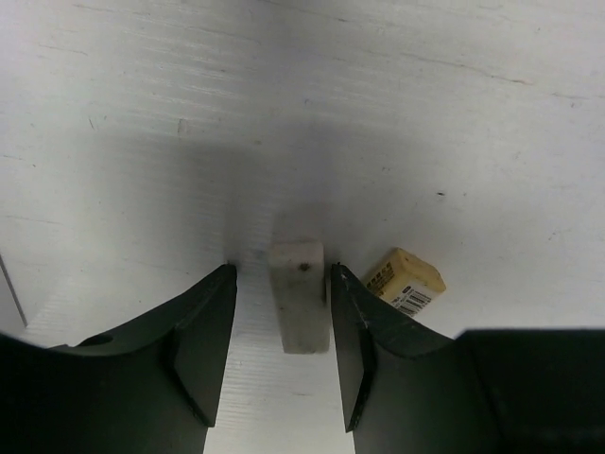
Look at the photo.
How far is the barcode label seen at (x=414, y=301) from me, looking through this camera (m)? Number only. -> 0.144
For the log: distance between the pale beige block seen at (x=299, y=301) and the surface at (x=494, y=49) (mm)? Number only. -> 105
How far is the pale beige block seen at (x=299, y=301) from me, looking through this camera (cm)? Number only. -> 14.6
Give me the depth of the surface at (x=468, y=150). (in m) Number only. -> 0.122
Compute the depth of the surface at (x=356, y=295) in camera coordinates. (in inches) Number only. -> 4.2
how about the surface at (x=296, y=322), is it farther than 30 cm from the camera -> no
